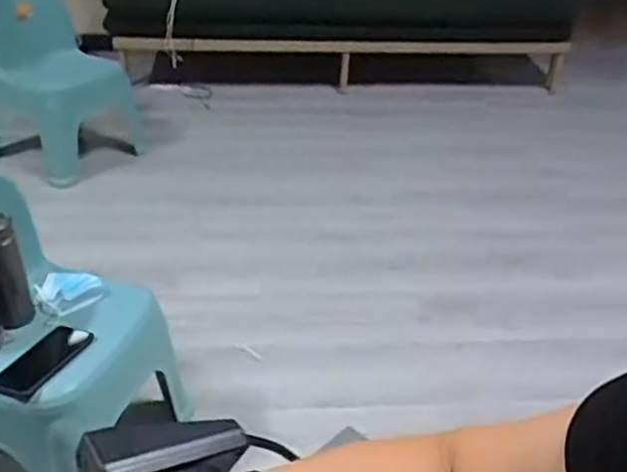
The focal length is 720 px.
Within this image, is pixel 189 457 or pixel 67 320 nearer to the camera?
pixel 189 457

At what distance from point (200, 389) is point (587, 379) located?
3.180 feet

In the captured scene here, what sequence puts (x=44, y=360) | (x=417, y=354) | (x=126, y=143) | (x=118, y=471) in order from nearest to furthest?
(x=118, y=471), (x=44, y=360), (x=417, y=354), (x=126, y=143)

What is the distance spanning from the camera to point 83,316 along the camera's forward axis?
1.31 metres

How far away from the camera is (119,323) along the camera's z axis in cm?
133.2

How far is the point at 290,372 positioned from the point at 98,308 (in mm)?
530

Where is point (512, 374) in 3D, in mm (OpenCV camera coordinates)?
(490, 340, 1798)

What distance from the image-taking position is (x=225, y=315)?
70.76 inches

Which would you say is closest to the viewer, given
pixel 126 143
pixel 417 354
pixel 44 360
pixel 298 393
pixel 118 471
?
pixel 118 471

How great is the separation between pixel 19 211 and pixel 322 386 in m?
0.78

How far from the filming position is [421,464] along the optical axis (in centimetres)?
33.2

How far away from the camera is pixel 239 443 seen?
1.073 ft

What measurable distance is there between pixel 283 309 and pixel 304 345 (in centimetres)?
14.4

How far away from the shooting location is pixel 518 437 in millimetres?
328

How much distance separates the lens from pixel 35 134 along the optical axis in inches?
94.54

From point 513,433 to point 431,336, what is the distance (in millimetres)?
1514

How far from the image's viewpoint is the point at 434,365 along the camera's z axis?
1775 millimetres

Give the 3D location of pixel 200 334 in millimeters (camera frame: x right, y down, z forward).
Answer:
(-273, 238, 1741)

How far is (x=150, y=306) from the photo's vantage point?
4.434 ft

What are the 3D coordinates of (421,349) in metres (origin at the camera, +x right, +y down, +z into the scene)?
(0.266, 0.280, 1.796)

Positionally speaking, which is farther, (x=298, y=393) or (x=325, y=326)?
(x=325, y=326)

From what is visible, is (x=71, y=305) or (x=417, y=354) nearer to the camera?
(x=71, y=305)

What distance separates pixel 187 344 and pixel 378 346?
46.7 centimetres
